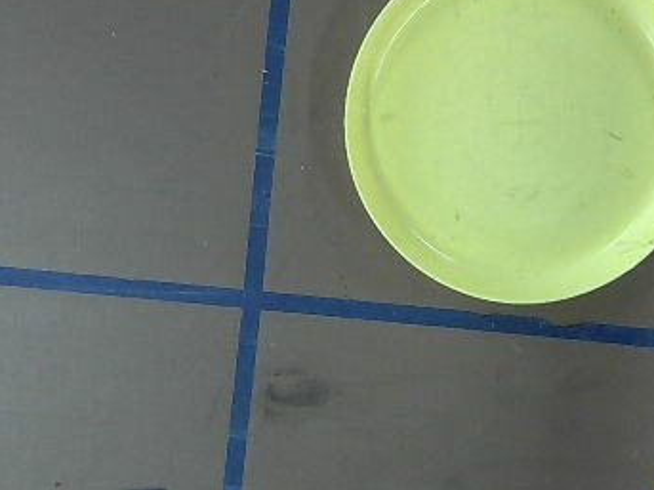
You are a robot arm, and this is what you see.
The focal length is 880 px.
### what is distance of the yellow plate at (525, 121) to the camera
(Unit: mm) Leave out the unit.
452

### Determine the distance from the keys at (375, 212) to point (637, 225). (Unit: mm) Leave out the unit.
Not in this picture.

